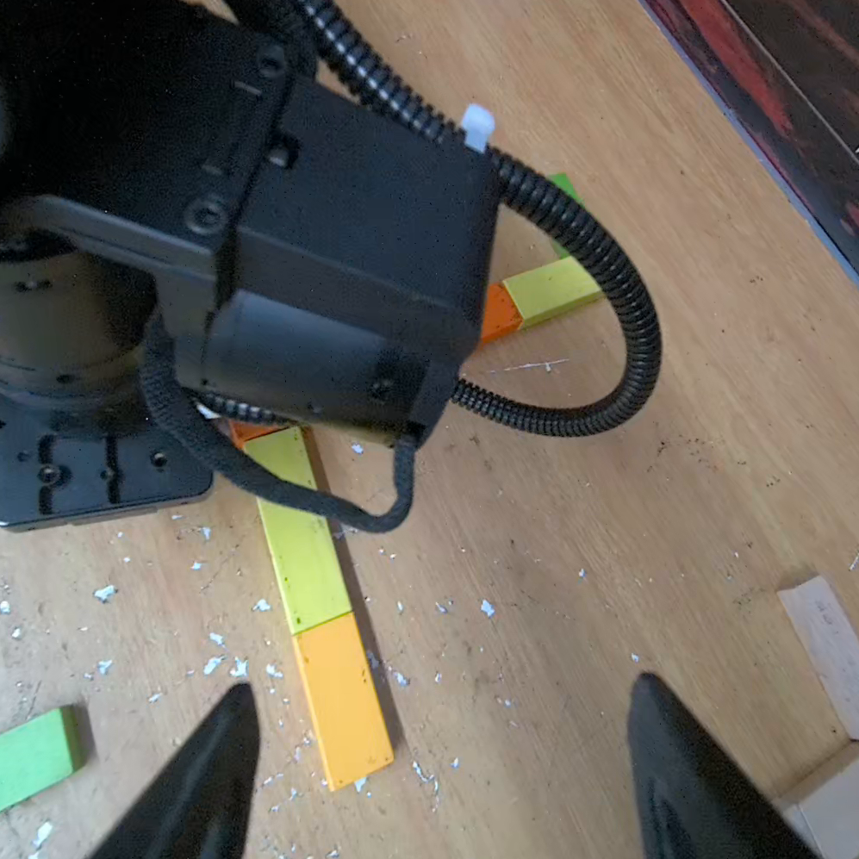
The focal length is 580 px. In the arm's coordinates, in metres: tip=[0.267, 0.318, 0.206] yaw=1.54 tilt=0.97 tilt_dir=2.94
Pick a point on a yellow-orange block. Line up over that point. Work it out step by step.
Yellow-orange block: pixel (349, 726)
Where the gripper would land: (334, 705)
Gap right in the image ≈ 0.007 m
Gap up in the image ≈ -0.007 m
Image right, in the arm's axes = (cos(yaw), sin(yaw)) = (cos(1.54), sin(1.54)) = (0.031, 1.000)
Image up, in the arm's axes = (-sin(yaw), cos(yaw)) = (-1.000, 0.031)
Move = gap right * image right + gap up * image up = 0.007 * (0.031, 1.000) + (-0.007) * (-1.000, 0.031) = (0.007, 0.007) m
Target = tip + move = (0.267, 0.318) + (0.007, 0.007) = (0.274, 0.325) m
Length of the move = sqrt(0.007^2 + 0.007^2) = 0.010 m
Lined up already (within 0.02 m)? 0.010 < 0.02, so yes
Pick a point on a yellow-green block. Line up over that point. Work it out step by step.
Yellow-green block: pixel (297, 532)
Where the gripper would land: (334, 705)
Gap right in the image ≈ -0.023 m
Gap up in the image ≈ 0.069 m
Image right, in the arm's axes = (cos(yaw), sin(yaw)) = (cos(1.54), sin(1.54)) = (0.031, 1.000)
Image up, in the arm's axes = (-sin(yaw), cos(yaw)) = (-1.000, 0.031)
Move = gap right * image right + gap up * image up = -0.023 * (0.031, 1.000) + 0.069 * (-1.000, 0.031) = (-0.070, -0.021) m
Target = tip + move = (0.267, 0.318) + (-0.070, -0.021) = (0.197, 0.297) m
Length of the move = sqrt((-0.070)^2 + (-0.021)^2) = 0.073 m
Lined up already (within 0.02 m)? 0.073 >= 0.02, so no
